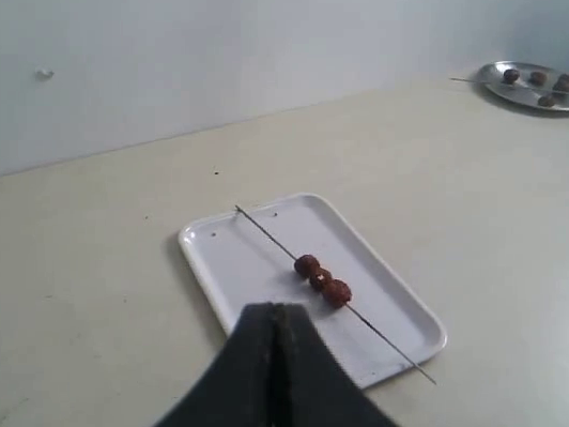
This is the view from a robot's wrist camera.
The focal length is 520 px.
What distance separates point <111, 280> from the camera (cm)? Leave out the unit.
54

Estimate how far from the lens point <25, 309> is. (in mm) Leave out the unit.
506

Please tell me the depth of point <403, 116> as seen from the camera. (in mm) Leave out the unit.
862

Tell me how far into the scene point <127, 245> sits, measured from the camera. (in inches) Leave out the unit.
23

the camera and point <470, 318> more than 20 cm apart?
Yes

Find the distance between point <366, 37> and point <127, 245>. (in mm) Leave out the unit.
508

